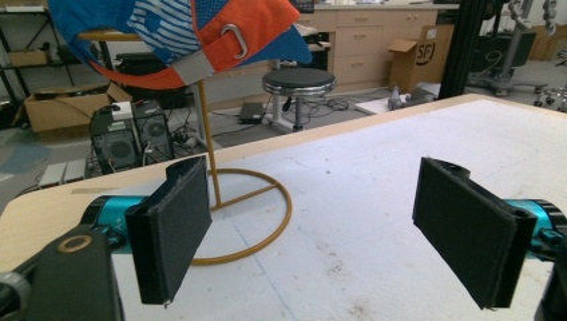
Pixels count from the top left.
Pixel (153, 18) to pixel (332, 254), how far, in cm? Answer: 22.2 centimetres
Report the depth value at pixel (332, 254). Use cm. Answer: 25.7 centimetres
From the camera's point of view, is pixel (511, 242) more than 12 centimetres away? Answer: no
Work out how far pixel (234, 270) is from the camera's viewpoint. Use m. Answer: 0.243 metres
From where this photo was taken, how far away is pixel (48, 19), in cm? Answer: 235.6 centimetres
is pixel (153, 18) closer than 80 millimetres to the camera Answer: no
